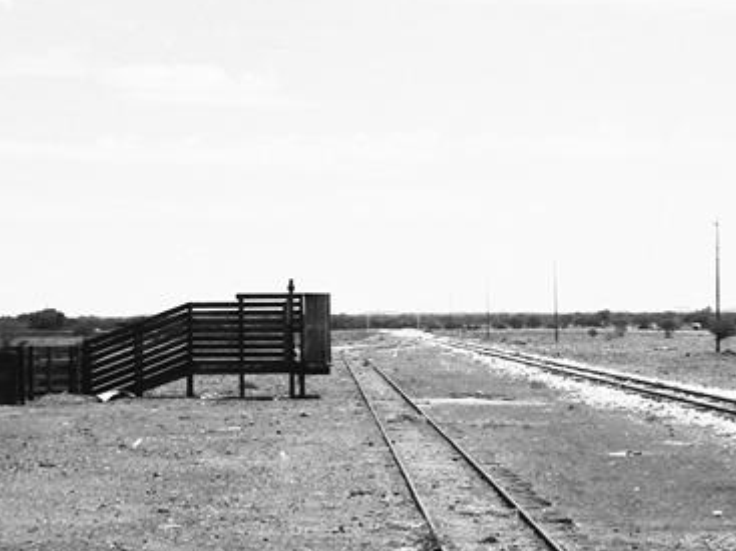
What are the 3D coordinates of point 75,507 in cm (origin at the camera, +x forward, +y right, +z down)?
(1688, -340, 270)

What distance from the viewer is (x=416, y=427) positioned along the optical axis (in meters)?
28.3

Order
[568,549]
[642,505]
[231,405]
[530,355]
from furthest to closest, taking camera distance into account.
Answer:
1. [530,355]
2. [231,405]
3. [642,505]
4. [568,549]

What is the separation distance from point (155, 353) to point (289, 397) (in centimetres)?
395

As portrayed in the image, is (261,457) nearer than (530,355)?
Yes

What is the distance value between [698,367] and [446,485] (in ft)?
129

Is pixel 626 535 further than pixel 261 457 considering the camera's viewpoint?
No

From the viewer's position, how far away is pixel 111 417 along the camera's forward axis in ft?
101

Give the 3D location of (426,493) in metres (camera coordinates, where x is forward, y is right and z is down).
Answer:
(17.96, 0.72, 2.71)

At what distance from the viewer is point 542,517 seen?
1588 cm

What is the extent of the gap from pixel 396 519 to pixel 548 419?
14.8 metres

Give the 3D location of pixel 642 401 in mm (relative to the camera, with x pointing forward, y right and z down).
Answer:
(35044, 6653, 3059)

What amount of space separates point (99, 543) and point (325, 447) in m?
10.2

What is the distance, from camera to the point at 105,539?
1450cm

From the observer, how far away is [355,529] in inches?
593

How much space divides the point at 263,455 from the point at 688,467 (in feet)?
22.0

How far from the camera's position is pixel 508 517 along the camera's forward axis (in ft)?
51.9

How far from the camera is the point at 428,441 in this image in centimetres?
2527

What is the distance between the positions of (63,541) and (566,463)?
9.51 m

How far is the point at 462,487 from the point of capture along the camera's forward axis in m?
18.6

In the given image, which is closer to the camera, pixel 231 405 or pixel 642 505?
pixel 642 505

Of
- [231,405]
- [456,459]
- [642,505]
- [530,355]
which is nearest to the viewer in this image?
[642,505]

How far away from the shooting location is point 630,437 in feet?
83.6
